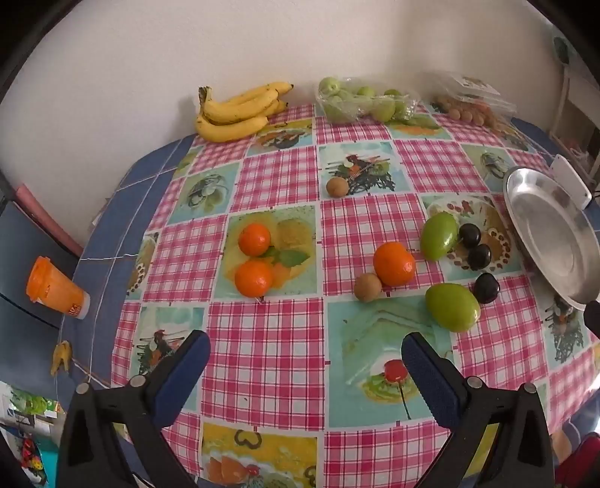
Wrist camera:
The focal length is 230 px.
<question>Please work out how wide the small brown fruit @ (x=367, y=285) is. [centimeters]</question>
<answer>2.5 cm</answer>
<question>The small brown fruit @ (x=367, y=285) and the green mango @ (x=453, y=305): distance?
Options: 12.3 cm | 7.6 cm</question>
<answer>7.6 cm</answer>
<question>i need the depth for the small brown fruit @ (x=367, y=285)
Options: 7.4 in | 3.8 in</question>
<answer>7.4 in</answer>
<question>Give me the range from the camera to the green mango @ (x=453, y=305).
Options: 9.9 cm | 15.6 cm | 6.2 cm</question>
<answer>15.6 cm</answer>
